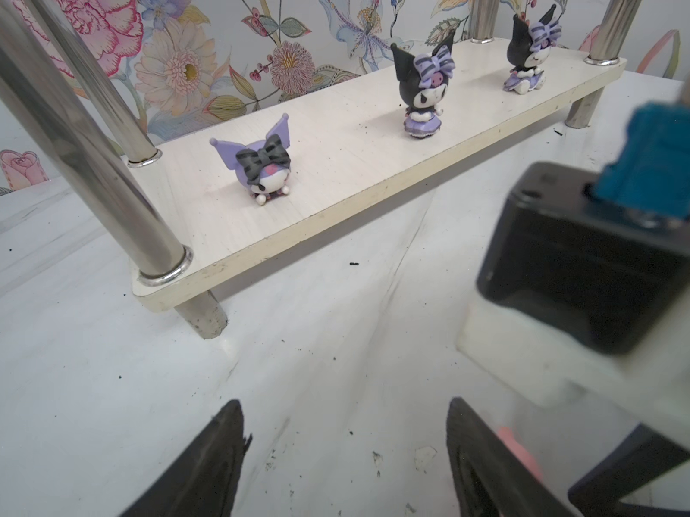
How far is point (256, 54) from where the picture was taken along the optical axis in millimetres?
510

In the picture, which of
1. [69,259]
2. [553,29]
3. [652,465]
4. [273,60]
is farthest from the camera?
[273,60]

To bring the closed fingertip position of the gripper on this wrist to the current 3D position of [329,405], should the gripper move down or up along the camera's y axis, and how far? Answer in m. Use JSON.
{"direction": "down", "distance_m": 0.034}

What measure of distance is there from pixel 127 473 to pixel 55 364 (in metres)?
0.11

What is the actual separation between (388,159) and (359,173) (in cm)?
2.8

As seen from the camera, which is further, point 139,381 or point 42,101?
point 139,381

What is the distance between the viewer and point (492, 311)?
2.62 inches

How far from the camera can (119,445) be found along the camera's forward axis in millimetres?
176

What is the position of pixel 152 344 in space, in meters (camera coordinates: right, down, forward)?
(-0.143, 0.060, 0.219)

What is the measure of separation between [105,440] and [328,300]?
0.16 m

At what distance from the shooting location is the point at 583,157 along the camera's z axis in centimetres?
30.9

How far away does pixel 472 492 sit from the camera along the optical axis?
82mm

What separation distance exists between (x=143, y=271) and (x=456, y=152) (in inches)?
9.20

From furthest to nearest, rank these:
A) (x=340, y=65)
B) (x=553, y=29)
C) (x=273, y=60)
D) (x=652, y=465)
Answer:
(x=340, y=65)
(x=273, y=60)
(x=553, y=29)
(x=652, y=465)

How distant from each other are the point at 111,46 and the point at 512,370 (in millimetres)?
599

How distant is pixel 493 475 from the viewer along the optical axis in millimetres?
67

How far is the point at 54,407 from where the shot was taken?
19.6cm

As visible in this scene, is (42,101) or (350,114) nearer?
(42,101)

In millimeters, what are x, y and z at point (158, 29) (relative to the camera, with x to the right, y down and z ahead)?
(-281, -323, 429)

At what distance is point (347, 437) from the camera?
0.17m

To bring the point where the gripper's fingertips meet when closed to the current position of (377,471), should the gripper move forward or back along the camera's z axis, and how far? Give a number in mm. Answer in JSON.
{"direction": "forward", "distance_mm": 58}

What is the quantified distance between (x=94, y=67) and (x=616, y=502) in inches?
15.42

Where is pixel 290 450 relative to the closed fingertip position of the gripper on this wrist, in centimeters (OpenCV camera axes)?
(-3.0, 5.1, 6.8)

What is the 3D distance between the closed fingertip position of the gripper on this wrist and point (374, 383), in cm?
9.2

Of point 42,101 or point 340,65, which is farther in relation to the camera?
point 340,65

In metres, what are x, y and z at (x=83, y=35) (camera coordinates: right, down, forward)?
(-0.362, -0.288, 0.395)

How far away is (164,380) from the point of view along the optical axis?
199 millimetres
